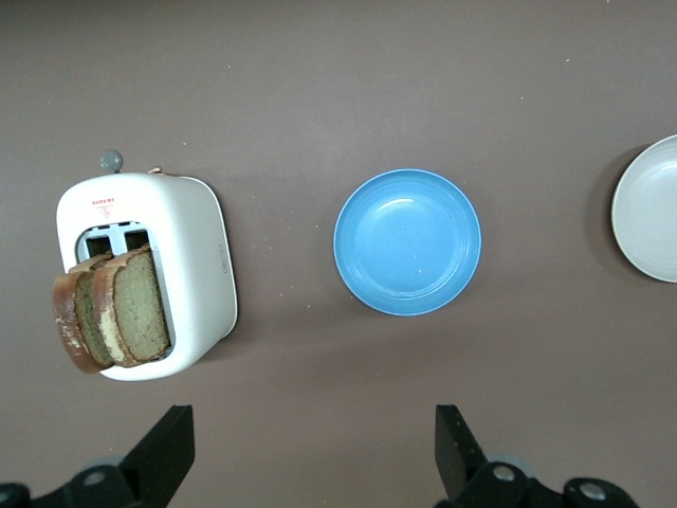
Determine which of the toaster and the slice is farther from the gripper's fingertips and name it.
toaster
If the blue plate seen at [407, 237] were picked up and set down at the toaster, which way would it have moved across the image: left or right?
left
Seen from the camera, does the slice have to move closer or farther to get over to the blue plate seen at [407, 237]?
farther
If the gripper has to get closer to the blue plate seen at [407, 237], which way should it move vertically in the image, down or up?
up
